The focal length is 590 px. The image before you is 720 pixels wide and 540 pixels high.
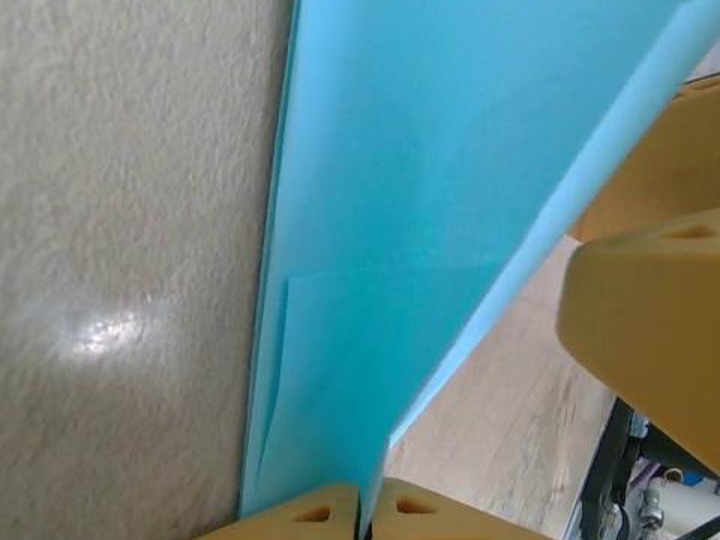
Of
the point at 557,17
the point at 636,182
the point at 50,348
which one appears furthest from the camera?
the point at 636,182

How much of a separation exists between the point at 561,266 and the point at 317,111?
0.484 feet

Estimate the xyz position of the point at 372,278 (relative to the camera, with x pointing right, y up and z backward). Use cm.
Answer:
(0.2, -0.1, -8.3)

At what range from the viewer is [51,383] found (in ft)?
0.181

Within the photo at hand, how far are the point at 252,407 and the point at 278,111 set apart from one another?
1.54 inches

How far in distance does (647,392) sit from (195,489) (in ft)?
0.189

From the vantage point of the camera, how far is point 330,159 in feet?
0.256

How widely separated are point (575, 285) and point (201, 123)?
0.051 metres

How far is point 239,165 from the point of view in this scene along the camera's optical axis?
0.232ft

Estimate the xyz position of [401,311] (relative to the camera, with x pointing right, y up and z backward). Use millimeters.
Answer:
(6, -6, -84)

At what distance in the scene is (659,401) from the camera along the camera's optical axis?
0.069 m

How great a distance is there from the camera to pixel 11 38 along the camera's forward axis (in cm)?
4.8

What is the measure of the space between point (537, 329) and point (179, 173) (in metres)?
0.153

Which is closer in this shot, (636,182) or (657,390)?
(657,390)

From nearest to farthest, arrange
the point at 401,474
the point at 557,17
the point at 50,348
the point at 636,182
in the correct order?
the point at 50,348, the point at 557,17, the point at 401,474, the point at 636,182

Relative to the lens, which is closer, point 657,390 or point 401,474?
point 657,390

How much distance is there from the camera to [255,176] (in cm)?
7.3

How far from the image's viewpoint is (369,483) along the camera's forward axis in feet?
0.287

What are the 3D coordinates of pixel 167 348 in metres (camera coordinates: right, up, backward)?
(-0.022, -0.009, -0.066)

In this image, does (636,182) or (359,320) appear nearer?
(359,320)

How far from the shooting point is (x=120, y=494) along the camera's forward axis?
64 millimetres

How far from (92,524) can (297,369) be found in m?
0.032

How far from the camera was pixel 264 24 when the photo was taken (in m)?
0.070
